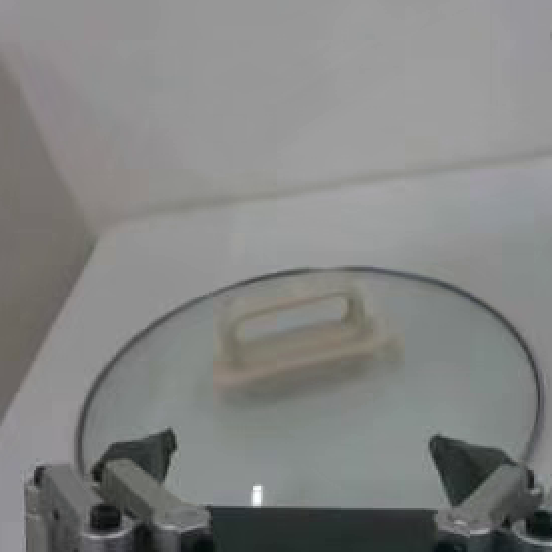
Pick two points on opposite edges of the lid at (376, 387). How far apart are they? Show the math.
Physical span ≈ 28.4 cm
Edges: (95, 387), (540, 387)
Span in pixels = 540 - 95 = 445 px
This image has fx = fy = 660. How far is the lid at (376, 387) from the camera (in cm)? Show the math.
Distance = focal length × physical span / span in pixels = 660 × 28.4 / 445 = 42.1 cm
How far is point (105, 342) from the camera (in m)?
0.496
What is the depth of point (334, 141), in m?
0.665
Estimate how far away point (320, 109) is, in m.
0.650
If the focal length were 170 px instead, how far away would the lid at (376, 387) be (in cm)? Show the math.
Distance = focal length × physical span / span in pixels = 170 × 28.4 / 445 = 10.8 cm
